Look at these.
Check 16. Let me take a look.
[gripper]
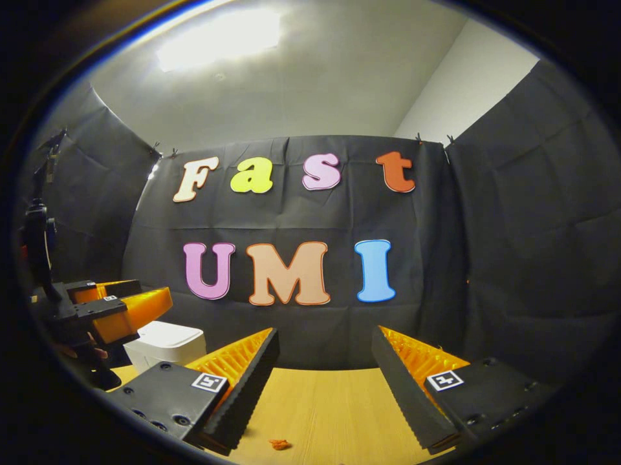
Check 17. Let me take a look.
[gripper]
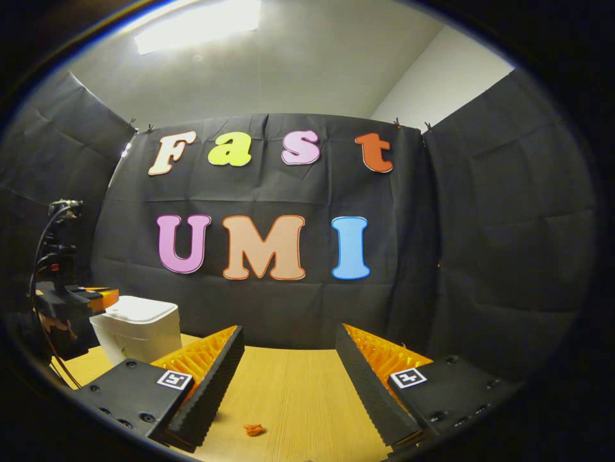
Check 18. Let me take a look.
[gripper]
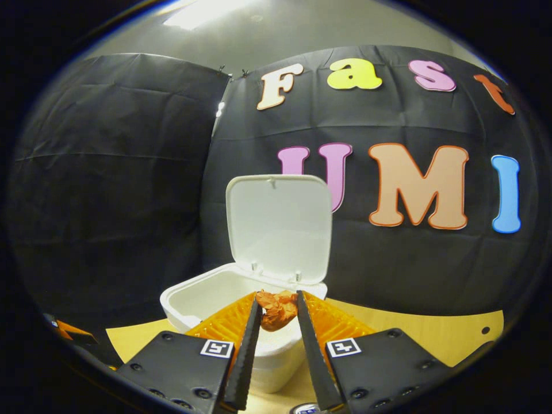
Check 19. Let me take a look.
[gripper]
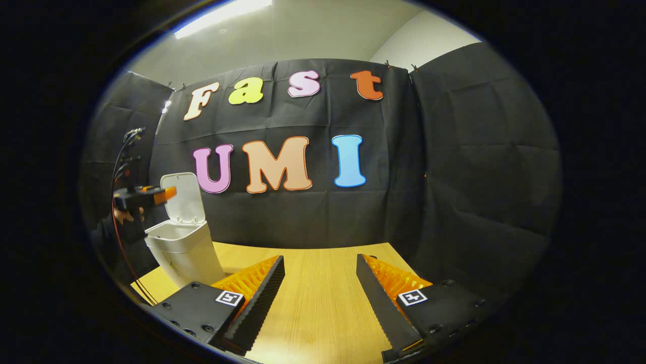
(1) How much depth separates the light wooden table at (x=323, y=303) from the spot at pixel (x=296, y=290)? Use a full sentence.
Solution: Depth-wise, the spot at pixel (x=296, y=290) exceeds the light wooden table at (x=323, y=303) by 6.5 centimeters.
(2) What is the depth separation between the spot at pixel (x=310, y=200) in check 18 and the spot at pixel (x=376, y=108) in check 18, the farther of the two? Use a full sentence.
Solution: Seen from the camera, the spot at pixel (x=376, y=108) in check 18 lies further off than the spot at pixel (x=310, y=200) in check 18 by about 25.9 centimeters.
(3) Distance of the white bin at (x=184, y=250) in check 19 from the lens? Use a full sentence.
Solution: From the lens, the white bin at (x=184, y=250) in check 19 is about 30.9 centimeters away.
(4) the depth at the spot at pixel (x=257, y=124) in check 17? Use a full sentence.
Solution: Seen from the camera, the spot at pixel (x=257, y=124) in check 17 lies at a depth of 105.0 centimeters.
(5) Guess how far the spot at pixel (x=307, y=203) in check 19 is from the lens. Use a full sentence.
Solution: The spot at pixel (x=307, y=203) in check 19 lies at roughly 82.1 centimeters from the camera.
